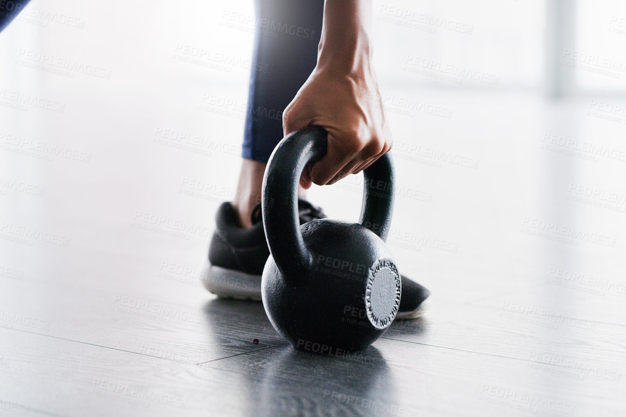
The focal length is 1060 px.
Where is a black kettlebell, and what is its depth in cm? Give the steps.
Position in the image: (327, 257)
Edge pixels: (303, 129), (343, 350)
Size in the image = sqrt((343 - 303)**2 + (350 - 129)**2) = 225 px
True size ~ 22.7 cm
Distance from the camera = focal length * true size / size in the image = 1060 * 22.7 / 225 = 106.9 cm
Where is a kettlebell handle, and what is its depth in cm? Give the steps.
Position in the image: (287, 196)
Edge pixels: (262, 217), (391, 165)
Size in the image = sqrt((391 - 262)**2 + (217 - 165)**2) = 139 px
True size ~ 13.7 cm
Distance from the camera = focal length * true size / size in the image = 1060 * 13.7 / 139 = 104.5 cm
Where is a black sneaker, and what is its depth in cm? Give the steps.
Position in the image: (253, 253)
Edge pixels: (209, 245), (428, 296)
Size in the image = sqrt((428 - 209)**2 + (296 - 245)**2) = 225 px
True size ~ 30.1 cm
Distance from the camera = focal length * true size / size in the image = 1060 * 30.1 / 225 = 141.8 cm
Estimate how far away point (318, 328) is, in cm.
107.8
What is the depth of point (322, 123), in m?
1.076
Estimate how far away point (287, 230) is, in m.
1.040
